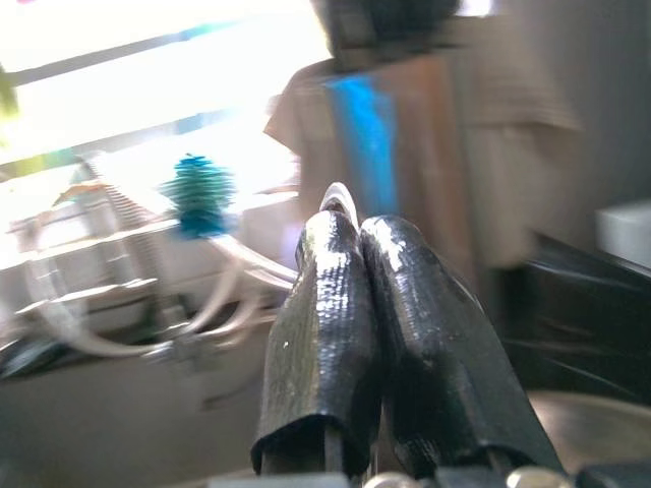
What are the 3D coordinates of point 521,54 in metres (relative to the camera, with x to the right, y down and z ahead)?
(0.166, -0.156, 0.344)

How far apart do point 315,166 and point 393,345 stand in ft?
1.075

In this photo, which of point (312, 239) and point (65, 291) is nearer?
point (312, 239)

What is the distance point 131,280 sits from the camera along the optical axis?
51.1cm

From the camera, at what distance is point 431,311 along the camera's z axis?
60 mm

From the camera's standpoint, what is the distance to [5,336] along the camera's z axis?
21.34 inches

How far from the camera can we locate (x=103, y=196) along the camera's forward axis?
48.6 centimetres

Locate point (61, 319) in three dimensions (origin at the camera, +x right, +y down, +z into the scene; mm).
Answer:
(-323, 100, 499)

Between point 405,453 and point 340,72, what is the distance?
10.97 inches

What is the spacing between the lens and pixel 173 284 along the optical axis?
52.1 centimetres

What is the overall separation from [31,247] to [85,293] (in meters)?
0.085

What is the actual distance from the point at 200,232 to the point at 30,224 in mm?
281

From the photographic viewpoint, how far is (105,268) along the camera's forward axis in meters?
0.535

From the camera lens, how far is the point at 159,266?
516mm

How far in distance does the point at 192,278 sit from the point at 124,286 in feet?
0.267

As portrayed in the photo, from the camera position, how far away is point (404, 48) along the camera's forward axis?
10.96 inches

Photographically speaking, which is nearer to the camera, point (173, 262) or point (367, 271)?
point (367, 271)

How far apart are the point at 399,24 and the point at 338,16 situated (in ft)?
0.138

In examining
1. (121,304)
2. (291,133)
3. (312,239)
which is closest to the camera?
(312,239)

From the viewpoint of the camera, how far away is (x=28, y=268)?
522 mm

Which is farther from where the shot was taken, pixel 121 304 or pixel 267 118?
pixel 121 304

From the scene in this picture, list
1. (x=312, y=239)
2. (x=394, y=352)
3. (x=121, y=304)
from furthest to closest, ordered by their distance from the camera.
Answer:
(x=121, y=304) → (x=312, y=239) → (x=394, y=352)

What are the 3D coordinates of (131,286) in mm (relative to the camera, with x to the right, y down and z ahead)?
(-241, 60, 508)
